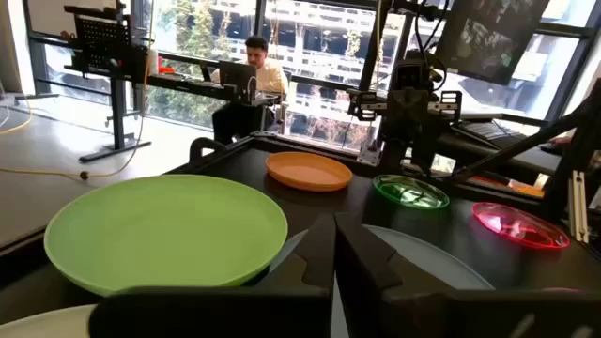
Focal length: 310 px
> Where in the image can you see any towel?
not in view
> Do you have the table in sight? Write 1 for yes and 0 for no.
1
